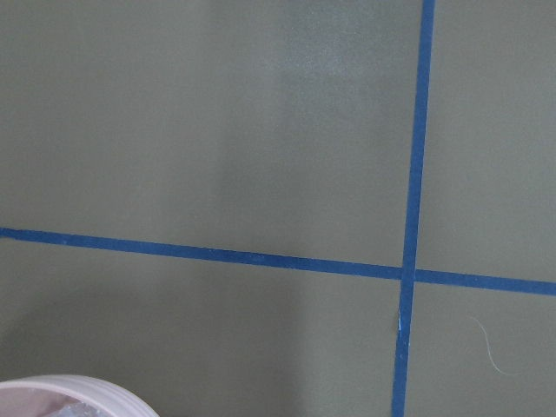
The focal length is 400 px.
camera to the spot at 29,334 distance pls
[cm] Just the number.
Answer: 34.0
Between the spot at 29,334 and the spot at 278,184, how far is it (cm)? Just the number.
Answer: 24.7
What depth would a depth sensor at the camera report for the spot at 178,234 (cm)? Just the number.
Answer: 33.8
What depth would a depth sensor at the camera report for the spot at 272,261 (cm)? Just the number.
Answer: 33.0
